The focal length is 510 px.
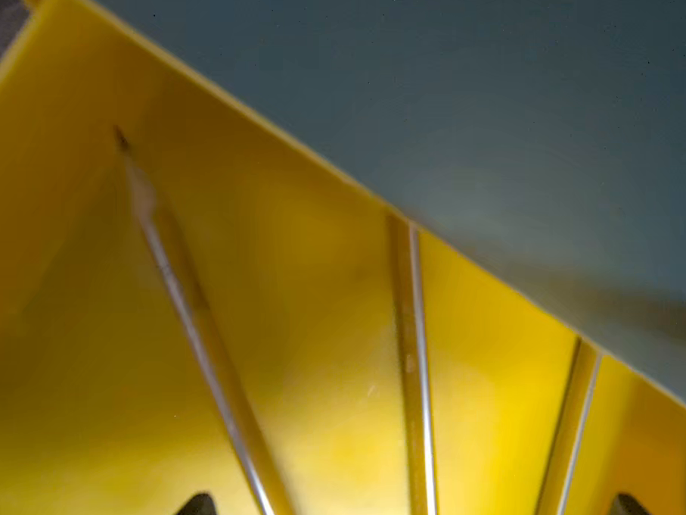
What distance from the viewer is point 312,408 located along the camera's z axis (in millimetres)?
146

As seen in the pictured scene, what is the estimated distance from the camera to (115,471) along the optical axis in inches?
5.27

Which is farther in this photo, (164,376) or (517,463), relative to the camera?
(517,463)

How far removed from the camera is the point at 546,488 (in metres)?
0.163

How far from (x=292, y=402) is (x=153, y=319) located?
0.041 m

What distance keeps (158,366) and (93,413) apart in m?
0.017

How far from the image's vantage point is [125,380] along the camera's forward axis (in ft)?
0.440

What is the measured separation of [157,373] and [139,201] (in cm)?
4.1

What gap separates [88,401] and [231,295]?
1.54 inches

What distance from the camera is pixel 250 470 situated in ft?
0.463

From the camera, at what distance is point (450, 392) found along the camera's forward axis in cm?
15.6

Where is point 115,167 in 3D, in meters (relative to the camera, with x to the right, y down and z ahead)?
(-0.055, -0.021, 0.133)

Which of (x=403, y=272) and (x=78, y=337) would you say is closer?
(x=78, y=337)

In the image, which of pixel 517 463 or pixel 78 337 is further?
pixel 517 463

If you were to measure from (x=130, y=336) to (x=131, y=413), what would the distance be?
0.058 ft

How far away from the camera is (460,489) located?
15.6 cm

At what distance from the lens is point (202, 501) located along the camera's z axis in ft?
0.311

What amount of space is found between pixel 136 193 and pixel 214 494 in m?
0.074

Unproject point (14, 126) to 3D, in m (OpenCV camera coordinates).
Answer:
(-0.049, -0.019, 0.084)

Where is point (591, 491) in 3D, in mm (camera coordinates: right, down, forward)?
(83, 73, 163)

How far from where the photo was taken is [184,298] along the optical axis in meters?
0.138
